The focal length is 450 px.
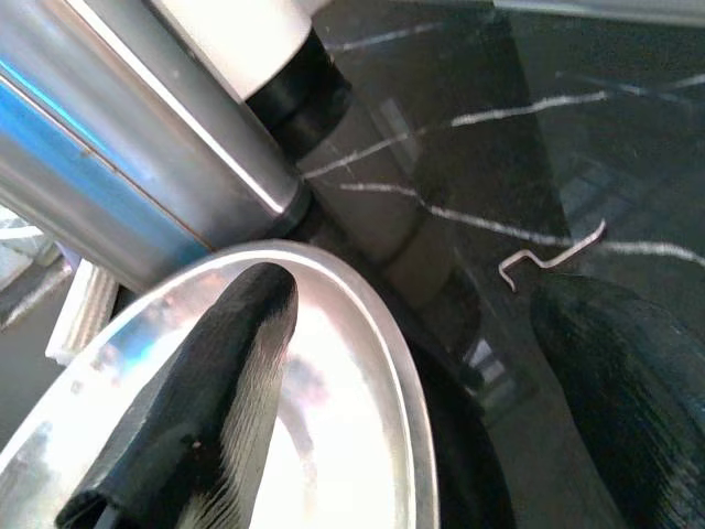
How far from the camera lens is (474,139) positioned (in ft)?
0.68

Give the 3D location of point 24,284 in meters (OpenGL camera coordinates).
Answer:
(-0.299, -0.023, -0.404)

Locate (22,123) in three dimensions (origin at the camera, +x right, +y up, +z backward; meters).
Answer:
(-0.129, 0.054, -0.173)

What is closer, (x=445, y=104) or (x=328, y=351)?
(x=328, y=351)

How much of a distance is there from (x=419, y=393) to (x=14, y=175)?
18.7 centimetres

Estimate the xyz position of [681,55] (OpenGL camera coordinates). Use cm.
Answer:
(13.4, 8.2, -17.4)

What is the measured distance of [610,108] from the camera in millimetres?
177

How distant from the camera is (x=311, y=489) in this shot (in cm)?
13.8

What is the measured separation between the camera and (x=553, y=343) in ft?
0.28

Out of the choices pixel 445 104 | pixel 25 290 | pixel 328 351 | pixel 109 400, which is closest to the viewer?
pixel 328 351

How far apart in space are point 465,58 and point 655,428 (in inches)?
9.55

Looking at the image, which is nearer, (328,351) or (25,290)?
(328,351)

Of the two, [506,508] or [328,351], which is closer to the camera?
[506,508]

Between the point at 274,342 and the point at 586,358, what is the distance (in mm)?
55

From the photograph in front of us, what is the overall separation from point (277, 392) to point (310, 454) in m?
0.07

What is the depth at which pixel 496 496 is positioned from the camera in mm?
112

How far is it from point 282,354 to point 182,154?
145 mm

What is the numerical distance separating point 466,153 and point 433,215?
3.8 cm

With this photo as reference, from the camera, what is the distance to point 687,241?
129mm

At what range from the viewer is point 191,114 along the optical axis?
0.635 feet

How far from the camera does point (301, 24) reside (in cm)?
30.7

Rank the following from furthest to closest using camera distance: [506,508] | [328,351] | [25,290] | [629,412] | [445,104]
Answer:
[25,290] > [445,104] > [328,351] > [506,508] > [629,412]

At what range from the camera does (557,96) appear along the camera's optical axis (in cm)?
19.6
